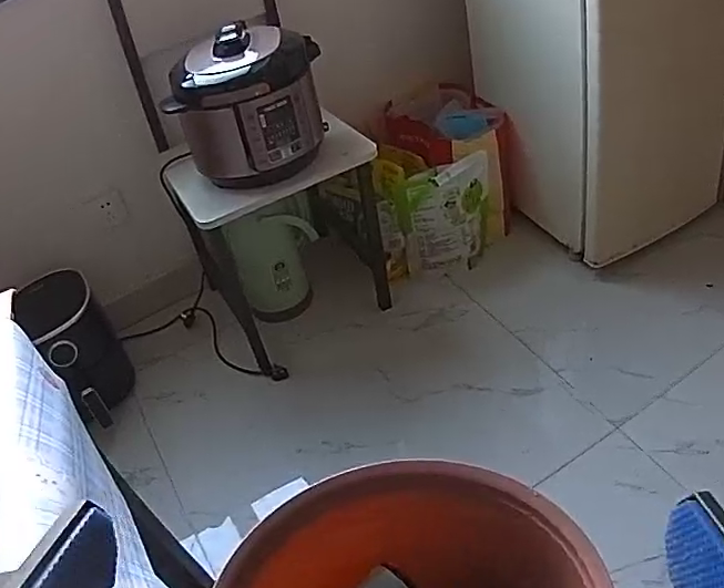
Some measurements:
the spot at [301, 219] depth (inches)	61.4
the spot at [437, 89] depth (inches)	70.0
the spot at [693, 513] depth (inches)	3.9
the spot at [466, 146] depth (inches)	60.8
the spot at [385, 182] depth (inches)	59.6
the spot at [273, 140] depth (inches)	47.8
